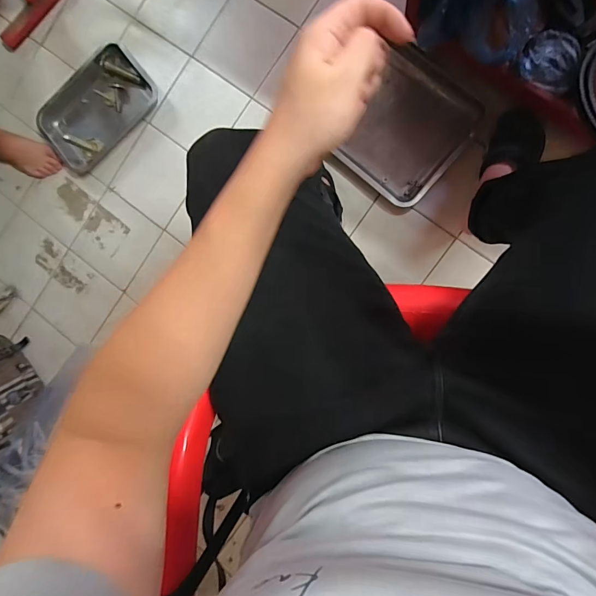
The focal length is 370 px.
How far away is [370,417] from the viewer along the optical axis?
0.341 metres

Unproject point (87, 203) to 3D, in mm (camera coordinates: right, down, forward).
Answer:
(-540, -248, 958)

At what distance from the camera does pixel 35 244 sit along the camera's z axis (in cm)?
98.6

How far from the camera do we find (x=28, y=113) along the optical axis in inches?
37.79

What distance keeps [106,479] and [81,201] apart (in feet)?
3.048

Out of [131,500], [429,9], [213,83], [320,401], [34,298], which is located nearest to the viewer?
[131,500]

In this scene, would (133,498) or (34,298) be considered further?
(34,298)

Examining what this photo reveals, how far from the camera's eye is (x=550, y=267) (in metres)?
0.336

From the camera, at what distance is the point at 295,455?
328mm

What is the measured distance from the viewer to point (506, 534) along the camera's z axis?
0.237 meters

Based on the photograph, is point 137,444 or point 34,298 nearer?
point 137,444

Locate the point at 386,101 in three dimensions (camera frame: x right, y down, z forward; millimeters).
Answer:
(205, -449, 792)

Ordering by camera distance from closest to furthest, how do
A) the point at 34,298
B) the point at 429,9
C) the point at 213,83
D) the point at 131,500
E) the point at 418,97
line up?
the point at 131,500, the point at 429,9, the point at 418,97, the point at 213,83, the point at 34,298

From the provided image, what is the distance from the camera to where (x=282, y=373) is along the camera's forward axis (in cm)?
33.5

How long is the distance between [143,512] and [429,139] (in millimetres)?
842

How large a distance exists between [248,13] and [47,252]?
31.18 inches

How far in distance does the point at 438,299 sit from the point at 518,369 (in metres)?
0.156

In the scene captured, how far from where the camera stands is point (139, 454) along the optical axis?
245 mm

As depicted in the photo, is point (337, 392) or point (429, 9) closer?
point (337, 392)

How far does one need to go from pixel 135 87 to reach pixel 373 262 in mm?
731

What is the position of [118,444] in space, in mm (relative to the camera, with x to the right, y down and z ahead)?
(-108, 88, 238)

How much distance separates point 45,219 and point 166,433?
0.965 m

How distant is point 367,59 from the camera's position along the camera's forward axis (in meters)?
0.216
